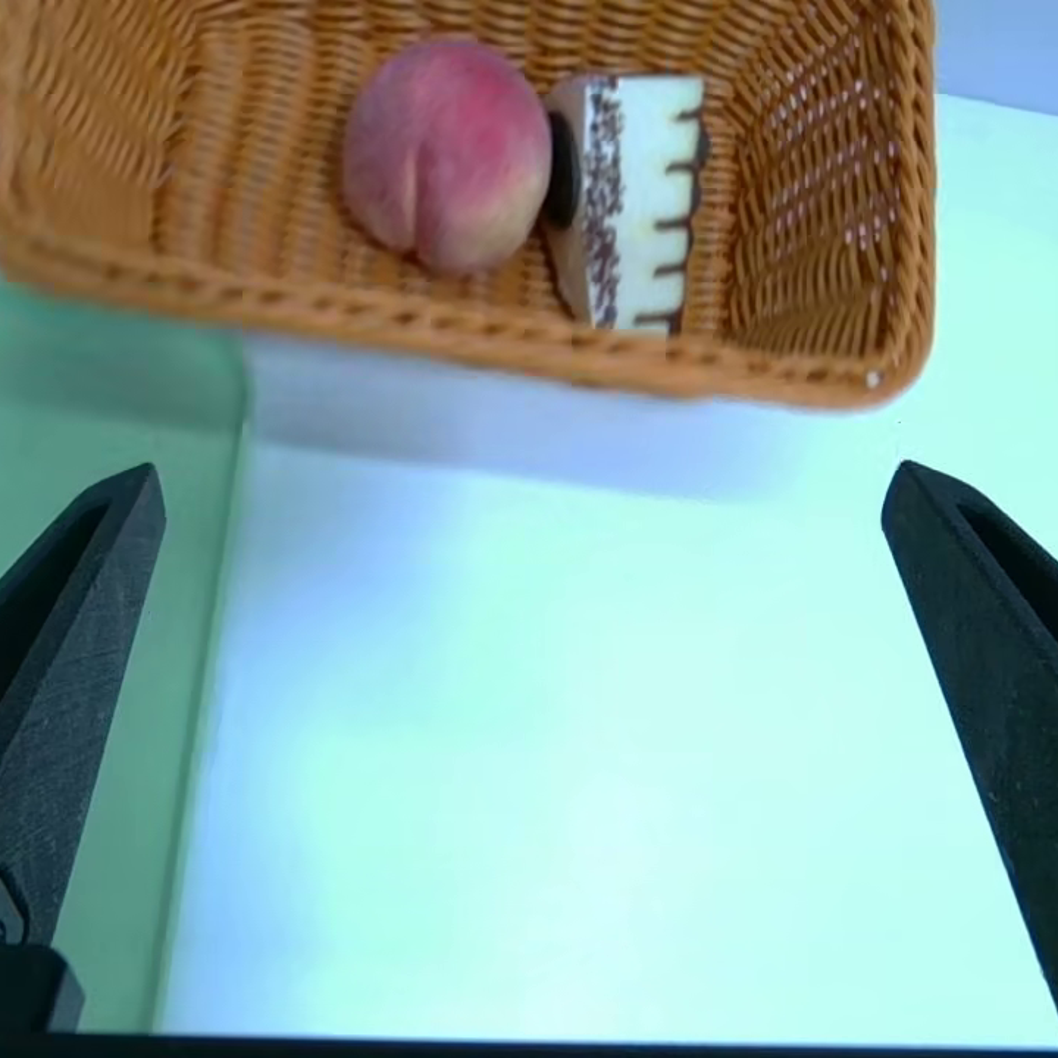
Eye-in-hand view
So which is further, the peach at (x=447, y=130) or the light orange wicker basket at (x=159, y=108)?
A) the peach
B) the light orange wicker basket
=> B
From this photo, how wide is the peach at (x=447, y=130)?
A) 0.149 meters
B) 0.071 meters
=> B
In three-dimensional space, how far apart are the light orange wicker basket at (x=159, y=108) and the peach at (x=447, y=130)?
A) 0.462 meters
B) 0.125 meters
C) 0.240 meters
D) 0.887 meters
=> B
